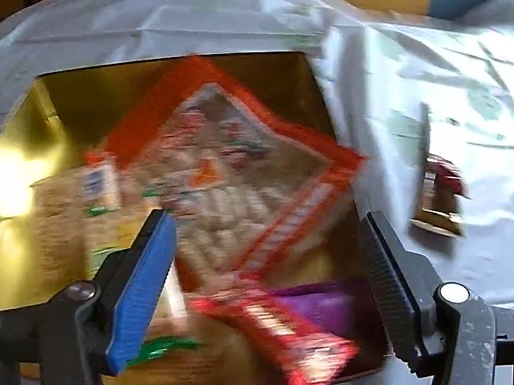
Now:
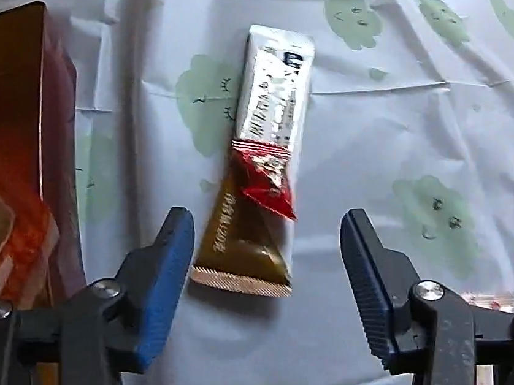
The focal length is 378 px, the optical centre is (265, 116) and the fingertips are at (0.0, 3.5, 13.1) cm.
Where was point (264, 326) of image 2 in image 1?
[447, 260]
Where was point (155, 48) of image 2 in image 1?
[371, 100]
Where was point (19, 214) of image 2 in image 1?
[335, 162]
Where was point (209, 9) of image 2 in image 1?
[396, 83]
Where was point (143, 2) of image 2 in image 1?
[356, 70]
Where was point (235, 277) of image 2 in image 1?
[434, 227]
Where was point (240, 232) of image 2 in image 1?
[437, 203]
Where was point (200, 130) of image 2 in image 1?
[403, 151]
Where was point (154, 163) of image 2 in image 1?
[381, 163]
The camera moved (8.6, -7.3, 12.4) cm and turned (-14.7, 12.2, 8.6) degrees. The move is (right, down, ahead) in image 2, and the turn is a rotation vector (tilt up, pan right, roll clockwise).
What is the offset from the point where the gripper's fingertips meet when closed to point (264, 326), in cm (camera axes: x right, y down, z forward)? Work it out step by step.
Match in image 1: (447, 260)
Lens distortion: large, but it has little effect on this depth
Without the rotation = (447, 260) rotated by (14.7, -12.2, -8.6) degrees = (359, 131)
Parallax in y = 131 - 326 = -195 px
Pixels from centre = 131 - 116 = 15 px
Depth = (focal length * move down - pixels from centre * move ahead) / parallax = (378 * (-7.3) - 15 * 12.4) / (-195) = (-2759.4 - 186) / (-195) = -2945.4 / (-195) = 15.1 cm
Right of the camera: about -0.1 cm
Down from the camera: about 9.4 cm
From the fingertips = (right, down, depth) - fingertips = (-0.1, 9.4, 15.1) - (0.0, 3.5, 13.1) = (-0.1, 5.9, 2.0) cm
Between the fingers? no
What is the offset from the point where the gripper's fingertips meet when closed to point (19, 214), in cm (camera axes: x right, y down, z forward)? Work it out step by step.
Match in image 1: (335, 162)
Lens distortion: too large to triangulate
Estimated depth: about 11.8 cm
Right of the camera: about -9.3 cm
Down from the camera: about 3.7 cm
From the fingertips = (right, down, depth) - fingertips = (-9.3, 3.7, 11.8) - (0.0, 3.5, 13.1) = (-9.3, 0.2, -1.3) cm
Between the fingers? no
